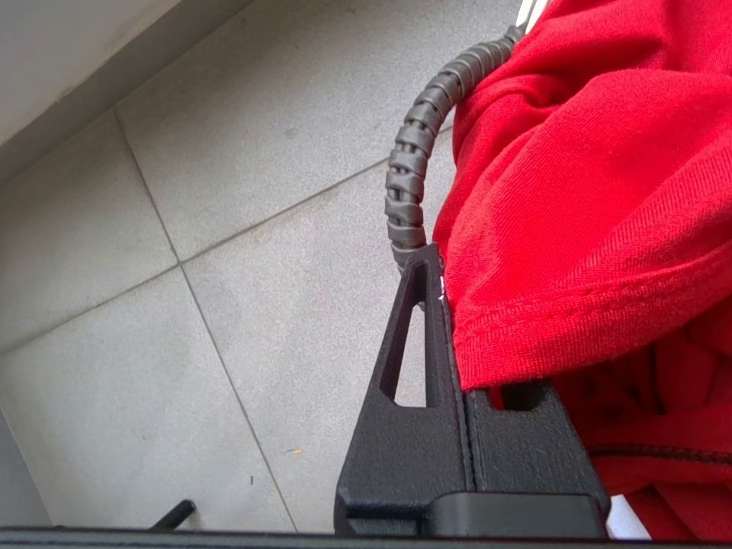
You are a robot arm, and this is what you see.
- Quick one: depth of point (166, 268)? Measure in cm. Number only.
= 77.7
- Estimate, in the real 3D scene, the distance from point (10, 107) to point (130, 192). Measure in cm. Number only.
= 17.2
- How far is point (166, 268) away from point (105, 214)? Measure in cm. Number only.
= 13.7
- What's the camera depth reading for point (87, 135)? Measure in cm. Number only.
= 78.5
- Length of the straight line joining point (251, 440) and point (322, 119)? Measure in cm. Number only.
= 49.7
